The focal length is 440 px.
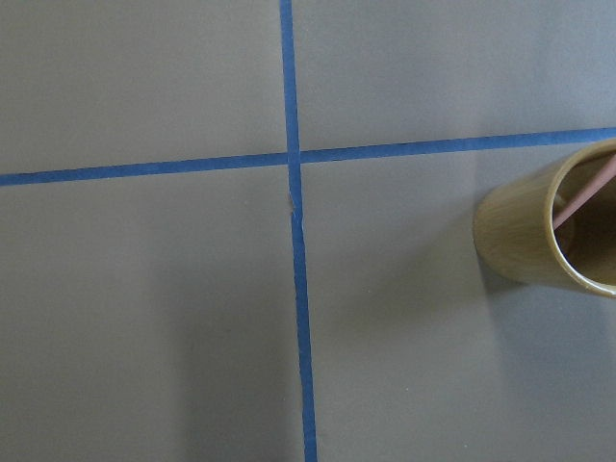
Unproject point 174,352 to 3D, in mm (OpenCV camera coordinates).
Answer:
(-111, 102, 369)

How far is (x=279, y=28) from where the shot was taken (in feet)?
1.22

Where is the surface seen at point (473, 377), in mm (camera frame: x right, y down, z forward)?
(130, 117, 352)

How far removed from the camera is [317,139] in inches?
14.44

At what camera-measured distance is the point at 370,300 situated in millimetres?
360

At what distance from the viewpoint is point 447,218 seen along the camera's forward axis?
358 millimetres

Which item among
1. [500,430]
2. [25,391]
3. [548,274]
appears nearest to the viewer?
[548,274]

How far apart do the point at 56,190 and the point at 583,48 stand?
0.45 metres

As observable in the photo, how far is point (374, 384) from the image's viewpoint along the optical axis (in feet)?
1.17

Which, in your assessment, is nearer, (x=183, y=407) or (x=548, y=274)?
(x=548, y=274)

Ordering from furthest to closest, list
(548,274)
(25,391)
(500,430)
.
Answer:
(25,391), (500,430), (548,274)

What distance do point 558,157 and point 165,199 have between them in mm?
322

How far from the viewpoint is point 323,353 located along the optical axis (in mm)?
361

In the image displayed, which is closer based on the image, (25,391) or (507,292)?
(507,292)

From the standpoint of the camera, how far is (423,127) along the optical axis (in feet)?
1.19

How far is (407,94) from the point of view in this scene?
0.36 meters

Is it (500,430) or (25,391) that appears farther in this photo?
(25,391)

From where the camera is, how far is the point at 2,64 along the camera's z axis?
38.7cm

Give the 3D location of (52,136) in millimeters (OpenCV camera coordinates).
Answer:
(-220, -80, 381)

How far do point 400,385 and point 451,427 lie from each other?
5.1 centimetres

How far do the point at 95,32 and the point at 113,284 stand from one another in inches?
8.55

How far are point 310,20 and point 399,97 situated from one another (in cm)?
9.9

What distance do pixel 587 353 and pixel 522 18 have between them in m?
0.27
